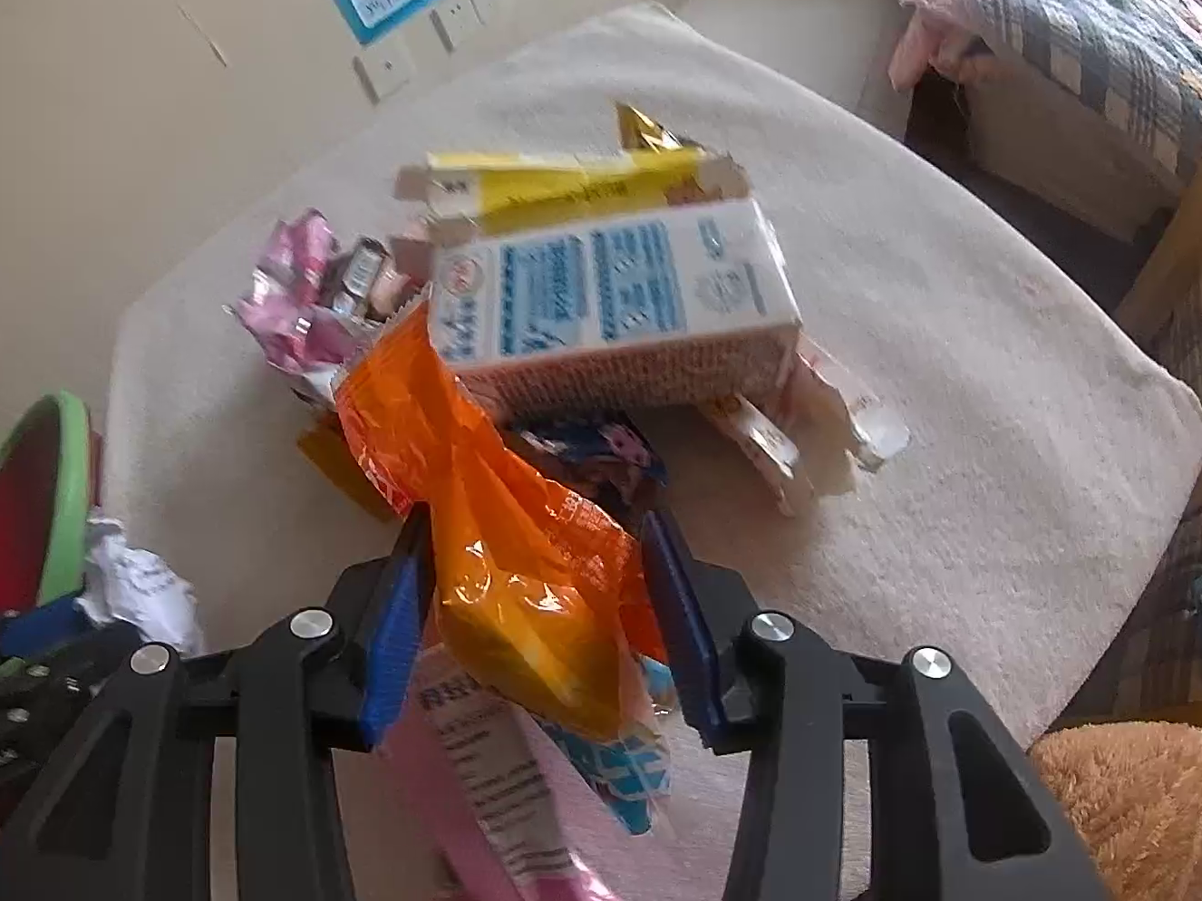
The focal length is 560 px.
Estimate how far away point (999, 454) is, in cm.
16.1
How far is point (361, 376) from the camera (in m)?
0.126
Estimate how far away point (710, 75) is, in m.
0.325
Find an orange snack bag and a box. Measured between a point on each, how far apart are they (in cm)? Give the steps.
Orange snack bag: pixel (540, 585), depth ≈ 10.7 cm
Box: pixel (662, 306), depth ≈ 15.2 cm
Offset across the image ≈ 7.1 cm
Depth offset = 15.2 - 10.7 = 4.5 cm
Distance = √(offset across the image² + depth offset²) = √(7.1² + 4.5²) = 8.4 cm
